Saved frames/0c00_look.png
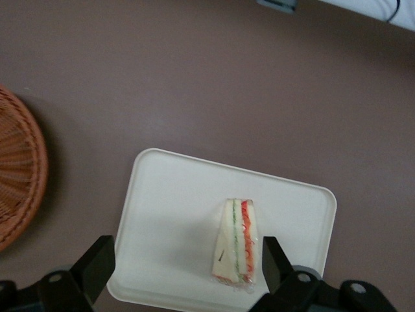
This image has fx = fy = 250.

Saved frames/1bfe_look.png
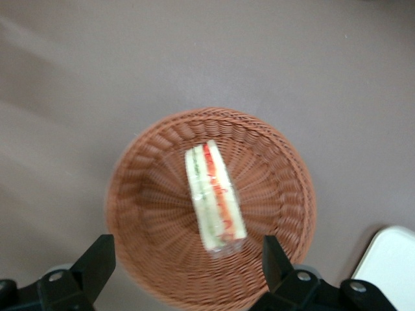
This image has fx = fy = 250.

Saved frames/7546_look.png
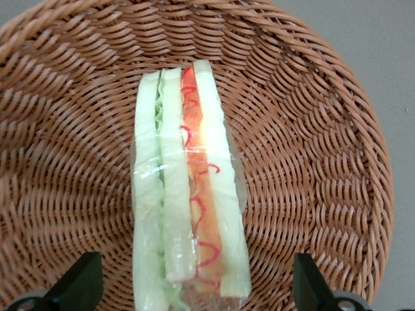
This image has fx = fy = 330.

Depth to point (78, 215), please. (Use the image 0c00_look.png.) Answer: It's about 429 millimeters away.
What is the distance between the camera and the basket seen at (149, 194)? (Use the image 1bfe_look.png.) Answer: The basket seen at (149, 194) sits about 391 millimeters away.
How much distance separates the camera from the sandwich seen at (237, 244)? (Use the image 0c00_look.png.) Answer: Approximately 392 millimeters.
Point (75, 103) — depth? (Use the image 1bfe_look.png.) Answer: Looks like 393 millimeters.
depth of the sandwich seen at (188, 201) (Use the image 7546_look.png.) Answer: Roughly 150 millimeters.
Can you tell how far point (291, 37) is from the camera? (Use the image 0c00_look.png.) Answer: Estimated at 481 millimeters.
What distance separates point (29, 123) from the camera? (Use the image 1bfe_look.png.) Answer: It's 395 millimeters away.
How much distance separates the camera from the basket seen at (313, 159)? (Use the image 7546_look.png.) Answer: Looks like 243 millimeters.
